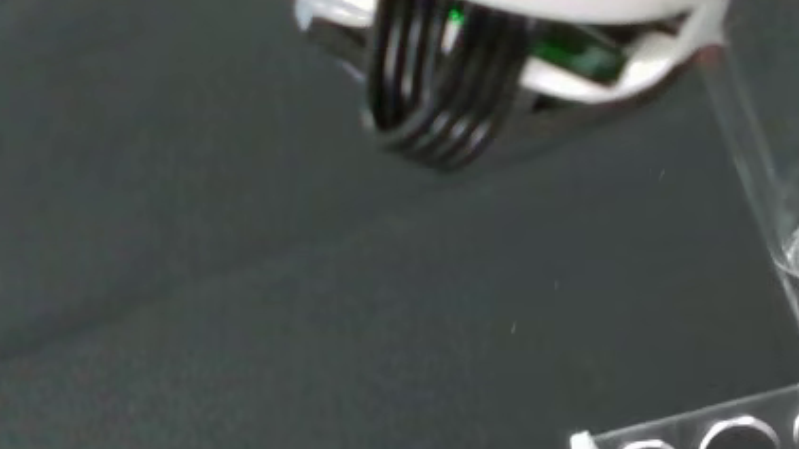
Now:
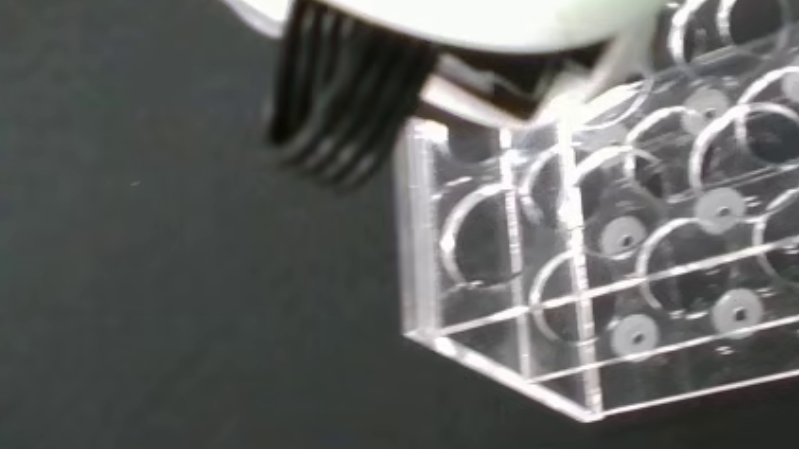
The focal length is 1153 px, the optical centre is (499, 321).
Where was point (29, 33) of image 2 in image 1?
[159, 426]
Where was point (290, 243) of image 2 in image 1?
out of view
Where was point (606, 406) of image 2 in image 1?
out of view
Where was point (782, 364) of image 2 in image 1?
out of view
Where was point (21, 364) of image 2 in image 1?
out of view
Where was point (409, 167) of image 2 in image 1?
out of view
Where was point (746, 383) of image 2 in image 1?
out of view
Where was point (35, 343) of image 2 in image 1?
out of view
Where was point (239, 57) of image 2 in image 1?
out of view
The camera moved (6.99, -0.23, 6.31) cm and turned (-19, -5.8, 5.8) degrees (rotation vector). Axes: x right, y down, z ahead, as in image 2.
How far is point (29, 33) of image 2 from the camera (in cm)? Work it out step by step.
Match in image 1: (159, 426)
Lens distortion: small
With the camera's turn undone = (159, 426) rotated by (19, 5.8, -5.8) degrees = (270, 69)
Disparity in x = 270 − 29 = 241 px
Pixels from centre = 270 − 499 = -229 px
Depth = (focal length × move right − pixels from centre × move ahead) / disparity = (1153 × 6.99 − (-229) × 6.31) / 241 = (8059.47 − (-1444.99)) / 241 = 9504.46 / 241 = 39.4 cm
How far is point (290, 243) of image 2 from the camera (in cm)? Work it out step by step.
Match in image 1: out of view, so can't triangulate
Estimated depth ≈ 31.7 cm
